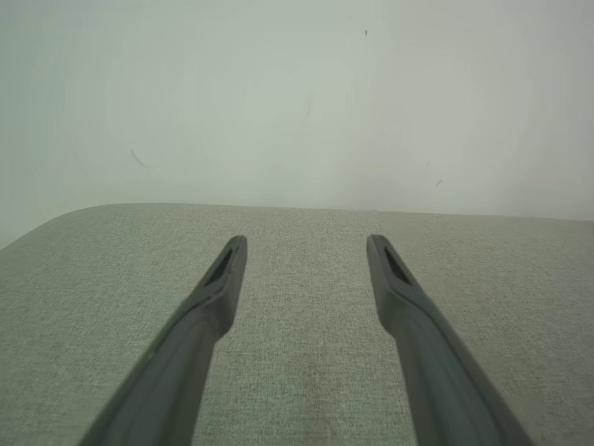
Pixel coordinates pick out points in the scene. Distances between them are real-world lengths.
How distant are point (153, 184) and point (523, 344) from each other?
565 mm

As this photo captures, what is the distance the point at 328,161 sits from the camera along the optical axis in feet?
1.750

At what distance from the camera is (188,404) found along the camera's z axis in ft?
0.214

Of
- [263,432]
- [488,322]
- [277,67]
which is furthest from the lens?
[277,67]

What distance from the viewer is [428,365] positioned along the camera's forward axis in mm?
63

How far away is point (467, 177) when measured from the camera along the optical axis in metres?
0.549

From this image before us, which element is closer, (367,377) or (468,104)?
(367,377)

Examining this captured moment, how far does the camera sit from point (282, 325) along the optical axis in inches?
8.44

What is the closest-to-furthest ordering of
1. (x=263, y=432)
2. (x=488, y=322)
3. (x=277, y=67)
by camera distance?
(x=263, y=432)
(x=488, y=322)
(x=277, y=67)

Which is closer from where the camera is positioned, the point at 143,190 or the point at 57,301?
the point at 57,301

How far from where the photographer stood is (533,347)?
8.05 inches

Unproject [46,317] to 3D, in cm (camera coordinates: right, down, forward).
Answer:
(-18.6, 7.0, 22.0)

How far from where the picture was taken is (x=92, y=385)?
0.175 metres

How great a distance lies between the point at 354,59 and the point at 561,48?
0.342m

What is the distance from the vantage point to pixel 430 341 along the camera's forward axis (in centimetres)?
6.6

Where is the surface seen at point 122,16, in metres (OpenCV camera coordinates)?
(-0.264, -0.312, 0.435)

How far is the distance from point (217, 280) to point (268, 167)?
1.536 ft

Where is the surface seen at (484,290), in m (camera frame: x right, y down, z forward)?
(0.161, 0.058, 0.255)

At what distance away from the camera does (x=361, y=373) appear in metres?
0.185

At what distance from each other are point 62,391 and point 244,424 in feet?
0.360

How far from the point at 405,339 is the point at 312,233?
263mm

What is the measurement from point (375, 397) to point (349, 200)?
0.422 m

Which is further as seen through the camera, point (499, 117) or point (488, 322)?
point (499, 117)
